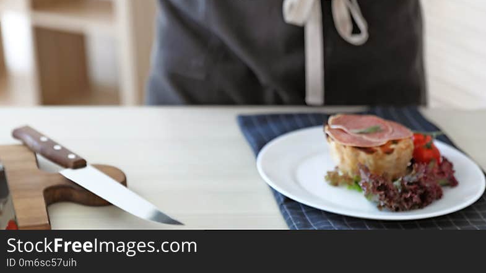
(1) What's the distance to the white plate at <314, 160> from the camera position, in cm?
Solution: ~160.0 centimetres
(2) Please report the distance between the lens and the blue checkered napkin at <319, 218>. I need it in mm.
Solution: ~1453 millimetres
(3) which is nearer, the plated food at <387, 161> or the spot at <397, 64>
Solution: The plated food at <387, 161>
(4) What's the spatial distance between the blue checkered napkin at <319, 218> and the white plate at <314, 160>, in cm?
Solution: ~15.7 centimetres
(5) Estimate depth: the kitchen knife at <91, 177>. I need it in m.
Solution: ~1.491 metres
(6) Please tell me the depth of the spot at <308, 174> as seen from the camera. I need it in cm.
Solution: ~156.0 centimetres
